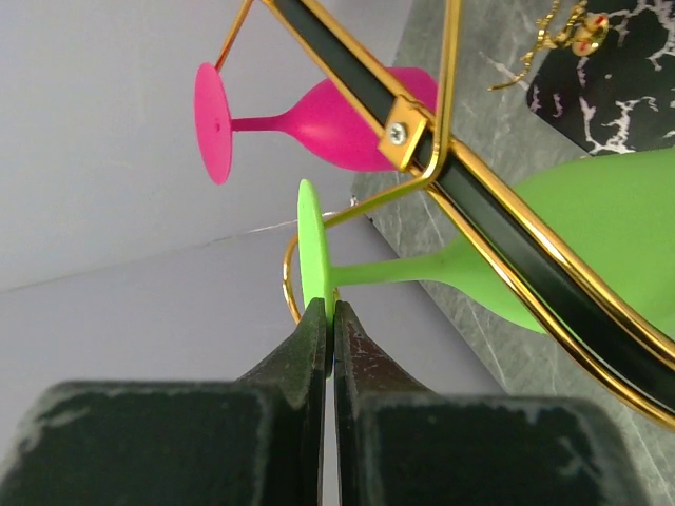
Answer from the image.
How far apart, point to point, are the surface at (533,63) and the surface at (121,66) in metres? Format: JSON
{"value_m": 0.374}
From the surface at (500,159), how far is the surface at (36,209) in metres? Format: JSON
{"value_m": 0.482}
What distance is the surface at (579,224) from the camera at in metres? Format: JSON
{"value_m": 0.142}
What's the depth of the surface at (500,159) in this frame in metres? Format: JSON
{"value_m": 0.423}
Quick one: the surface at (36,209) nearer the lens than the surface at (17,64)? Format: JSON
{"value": false}
